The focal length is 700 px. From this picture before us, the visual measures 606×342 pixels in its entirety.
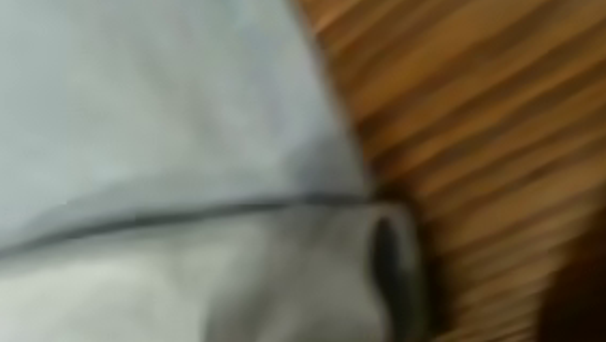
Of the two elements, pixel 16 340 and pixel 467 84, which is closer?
pixel 467 84

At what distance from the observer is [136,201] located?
0.12 metres

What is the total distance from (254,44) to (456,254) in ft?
0.14

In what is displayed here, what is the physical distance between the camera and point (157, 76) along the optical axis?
10.6 cm

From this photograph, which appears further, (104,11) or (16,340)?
(16,340)

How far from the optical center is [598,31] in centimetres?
7.8

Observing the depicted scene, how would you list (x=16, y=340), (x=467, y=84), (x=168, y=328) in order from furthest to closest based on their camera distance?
(x=16, y=340)
(x=168, y=328)
(x=467, y=84)

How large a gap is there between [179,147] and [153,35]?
18 mm

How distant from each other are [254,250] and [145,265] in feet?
0.08

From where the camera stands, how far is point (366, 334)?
0.11 m

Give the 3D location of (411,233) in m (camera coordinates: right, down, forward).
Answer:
(0.016, 0.009, 0.101)

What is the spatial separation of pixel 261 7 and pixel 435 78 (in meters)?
0.03

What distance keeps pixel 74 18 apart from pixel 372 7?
0.159 ft

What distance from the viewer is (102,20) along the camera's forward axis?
0.11 metres

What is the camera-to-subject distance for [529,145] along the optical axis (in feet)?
0.29

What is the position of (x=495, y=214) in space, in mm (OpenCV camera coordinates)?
(27, 6, 95)

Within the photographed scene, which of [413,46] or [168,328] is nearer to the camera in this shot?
[413,46]

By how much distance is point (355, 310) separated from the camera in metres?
0.11

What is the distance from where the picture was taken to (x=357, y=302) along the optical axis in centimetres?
10.7

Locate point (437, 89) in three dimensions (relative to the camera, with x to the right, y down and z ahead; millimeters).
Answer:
(18, -11, 90)

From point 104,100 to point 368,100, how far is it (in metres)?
0.04

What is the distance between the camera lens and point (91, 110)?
11.6 cm

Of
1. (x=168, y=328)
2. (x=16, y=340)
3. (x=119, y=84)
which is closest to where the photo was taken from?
(x=119, y=84)
